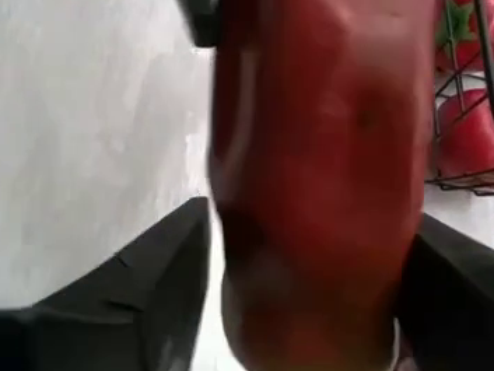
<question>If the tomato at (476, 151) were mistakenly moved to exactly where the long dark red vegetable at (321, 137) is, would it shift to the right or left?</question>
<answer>left</answer>
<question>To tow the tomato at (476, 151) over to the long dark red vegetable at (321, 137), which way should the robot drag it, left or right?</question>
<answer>left</answer>
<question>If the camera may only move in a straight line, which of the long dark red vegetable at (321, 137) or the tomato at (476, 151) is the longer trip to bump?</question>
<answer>the tomato</answer>
